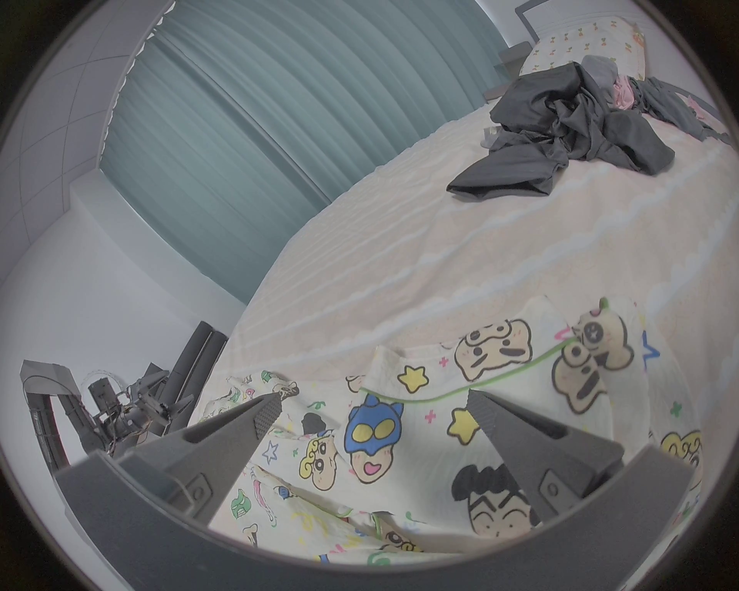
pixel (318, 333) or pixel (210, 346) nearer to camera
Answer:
Pretty sure it's pixel (318, 333).
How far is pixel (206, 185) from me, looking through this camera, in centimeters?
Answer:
Looks like 121 cm.
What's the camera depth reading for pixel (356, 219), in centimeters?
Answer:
Maybe 53 cm.
